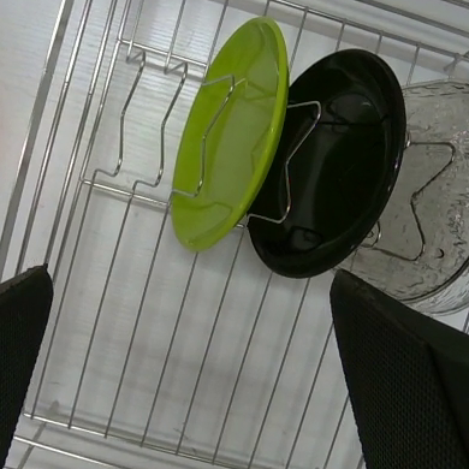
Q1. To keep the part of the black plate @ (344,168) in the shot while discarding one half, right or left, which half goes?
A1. Left

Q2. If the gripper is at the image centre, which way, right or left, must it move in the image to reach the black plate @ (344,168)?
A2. Right

